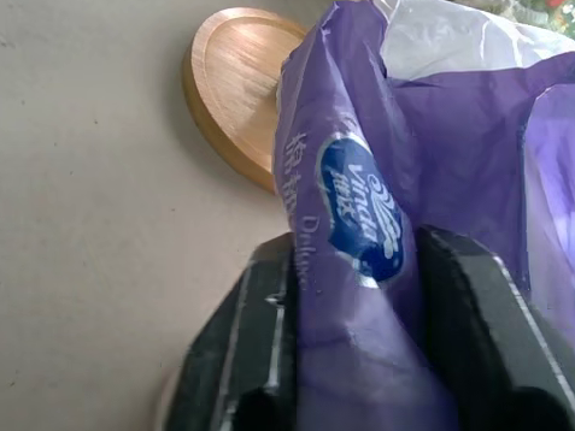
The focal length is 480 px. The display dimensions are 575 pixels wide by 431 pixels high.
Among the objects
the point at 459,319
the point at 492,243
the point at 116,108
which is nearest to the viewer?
the point at 459,319

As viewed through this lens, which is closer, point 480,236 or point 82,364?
point 480,236

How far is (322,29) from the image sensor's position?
0.347 feet

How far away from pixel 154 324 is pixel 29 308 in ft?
0.137

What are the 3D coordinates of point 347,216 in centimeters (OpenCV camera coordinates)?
(0.9, 0.0, 7.1)

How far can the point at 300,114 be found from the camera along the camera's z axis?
90 mm

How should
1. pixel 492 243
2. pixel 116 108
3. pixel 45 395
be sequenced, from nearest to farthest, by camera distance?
pixel 492 243, pixel 45 395, pixel 116 108

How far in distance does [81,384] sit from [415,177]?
12.6cm

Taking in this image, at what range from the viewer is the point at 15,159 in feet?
0.589

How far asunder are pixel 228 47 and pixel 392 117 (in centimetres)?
17.0

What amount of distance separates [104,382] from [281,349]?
0.404 feet

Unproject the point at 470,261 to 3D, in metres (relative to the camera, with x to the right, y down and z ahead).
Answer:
(0.028, 0.007, 0.073)

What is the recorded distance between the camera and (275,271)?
7.5cm

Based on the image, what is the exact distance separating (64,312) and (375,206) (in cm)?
13.3

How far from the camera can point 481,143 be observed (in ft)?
0.374

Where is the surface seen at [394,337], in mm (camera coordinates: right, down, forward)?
(15, 17, 66)

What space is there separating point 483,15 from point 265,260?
9.5 centimetres

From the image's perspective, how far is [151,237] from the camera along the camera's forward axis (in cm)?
19.5

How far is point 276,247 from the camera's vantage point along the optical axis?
0.276ft

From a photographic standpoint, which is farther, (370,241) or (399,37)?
(399,37)

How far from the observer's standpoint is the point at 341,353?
6.3 centimetres

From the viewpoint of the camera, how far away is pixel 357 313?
0.065 metres

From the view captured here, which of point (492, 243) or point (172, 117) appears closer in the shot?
point (492, 243)
